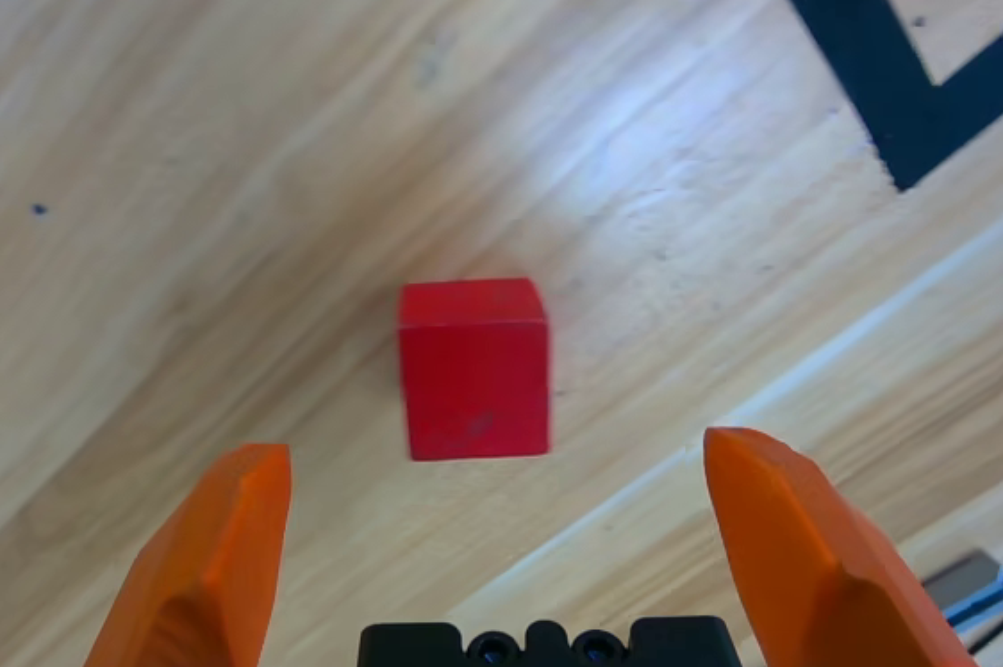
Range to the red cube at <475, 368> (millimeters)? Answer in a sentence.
The range from the camera to the red cube at <475, 368> is 183 millimeters.
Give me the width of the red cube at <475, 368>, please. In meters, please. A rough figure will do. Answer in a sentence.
The width across the red cube at <475, 368> works out to 0.04 meters.
